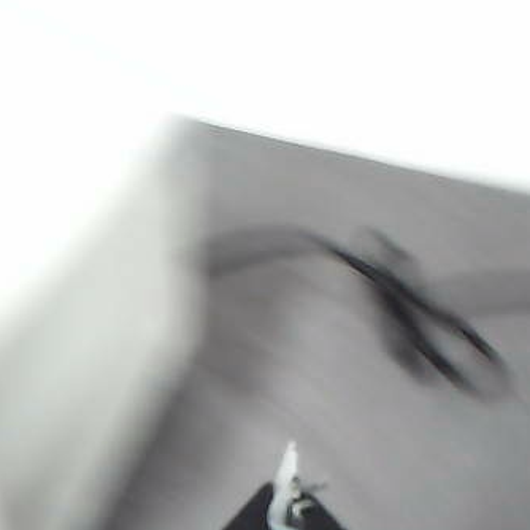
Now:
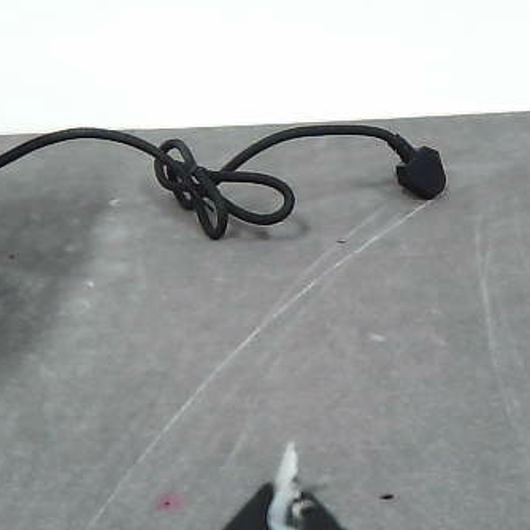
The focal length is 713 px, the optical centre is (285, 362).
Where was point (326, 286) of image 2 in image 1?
[510, 494]
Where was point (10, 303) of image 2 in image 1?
[209, 422]
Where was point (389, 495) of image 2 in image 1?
out of view
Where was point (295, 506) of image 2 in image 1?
on the gripper
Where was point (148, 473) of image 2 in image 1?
out of view
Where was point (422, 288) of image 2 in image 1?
out of view
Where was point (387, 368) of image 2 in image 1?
out of view
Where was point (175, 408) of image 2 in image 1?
out of view
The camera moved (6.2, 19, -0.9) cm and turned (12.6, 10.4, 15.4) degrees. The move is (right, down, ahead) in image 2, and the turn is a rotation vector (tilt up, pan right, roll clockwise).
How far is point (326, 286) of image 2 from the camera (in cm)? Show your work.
Match in image 1: (510, 494)
Lens distortion: small
Corrected for the turn = (510, 494) rotated by (-12.6, -10.4, -15.4) degrees = (432, 604)
Shift in y = 604 - 286 = 318 px
Pixels from centre = 604 - 362 = 242 px
Depth = (focal length * move down - pixels from centre * move ahead) / shift = (713 * 19 - 242 * (-0.9)) / 318 = (13547 - (-217.8)) / 318 = 13764.8 / 318 = 43.3 cm
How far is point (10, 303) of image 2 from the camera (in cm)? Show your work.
Match in image 1: (209, 422)
Lens distortion: small
Corrected for the turn = (209, 422) rotated by (-12.6, -10.4, -15.4) degrees = (111, 628)
Shift in y = 628 - 303 = 325 px
Pixels from centre = 628 - 362 = 266 px
Depth = (focal length * move down - pixels from centre * move ahead) / shift = (713 * 19 - 266 * (-0.9)) / 325 = (13547 - (-239.4)) / 325 = 13786.4 / 325 = 42.4 cm
